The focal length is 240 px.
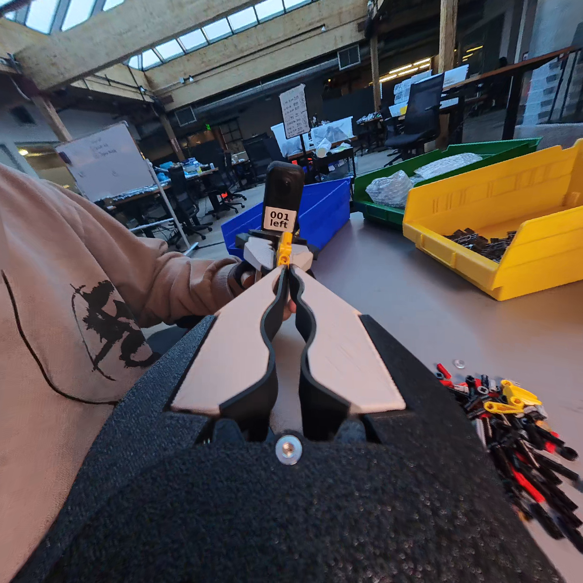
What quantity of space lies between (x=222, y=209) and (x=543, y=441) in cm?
528.0

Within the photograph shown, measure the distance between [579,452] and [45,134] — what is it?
7.661 meters

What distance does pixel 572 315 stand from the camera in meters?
0.250

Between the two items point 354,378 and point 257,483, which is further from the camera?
point 354,378

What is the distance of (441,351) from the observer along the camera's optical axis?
254 mm

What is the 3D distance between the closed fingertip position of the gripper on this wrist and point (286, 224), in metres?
0.179

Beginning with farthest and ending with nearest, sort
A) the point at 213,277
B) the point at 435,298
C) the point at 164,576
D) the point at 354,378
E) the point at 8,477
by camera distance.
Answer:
the point at 213,277
the point at 435,298
the point at 8,477
the point at 354,378
the point at 164,576

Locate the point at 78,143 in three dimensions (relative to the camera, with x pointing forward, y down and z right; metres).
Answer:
(2.466, -1.492, -2.150)

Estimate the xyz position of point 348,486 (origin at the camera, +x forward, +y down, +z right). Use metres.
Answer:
(0.046, 0.037, 0.011)

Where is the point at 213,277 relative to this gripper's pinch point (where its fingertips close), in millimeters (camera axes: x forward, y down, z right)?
(225, -7, -121)

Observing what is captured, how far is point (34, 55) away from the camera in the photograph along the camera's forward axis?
3974mm

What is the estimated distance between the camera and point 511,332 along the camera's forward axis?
0.823 feet

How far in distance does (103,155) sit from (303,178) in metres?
3.219

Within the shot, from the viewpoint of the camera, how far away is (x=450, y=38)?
390.2 centimetres

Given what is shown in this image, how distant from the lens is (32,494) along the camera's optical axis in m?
0.167

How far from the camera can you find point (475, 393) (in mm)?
207

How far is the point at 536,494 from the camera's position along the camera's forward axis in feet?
0.488

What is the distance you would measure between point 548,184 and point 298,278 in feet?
1.806

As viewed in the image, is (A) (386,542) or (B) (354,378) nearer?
(A) (386,542)

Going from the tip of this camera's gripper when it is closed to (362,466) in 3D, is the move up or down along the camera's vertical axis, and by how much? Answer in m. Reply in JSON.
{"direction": "down", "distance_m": 0.049}

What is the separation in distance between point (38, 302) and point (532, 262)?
0.477 meters

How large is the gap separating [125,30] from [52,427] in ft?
20.106

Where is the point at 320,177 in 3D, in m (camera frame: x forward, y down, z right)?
(2.638, -1.230, 0.310)

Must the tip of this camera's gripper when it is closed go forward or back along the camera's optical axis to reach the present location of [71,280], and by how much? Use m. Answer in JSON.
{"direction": "forward", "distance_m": 0.108}

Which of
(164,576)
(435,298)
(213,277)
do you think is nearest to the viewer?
(164,576)

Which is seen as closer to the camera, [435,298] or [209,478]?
[209,478]

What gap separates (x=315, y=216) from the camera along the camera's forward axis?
0.490 m
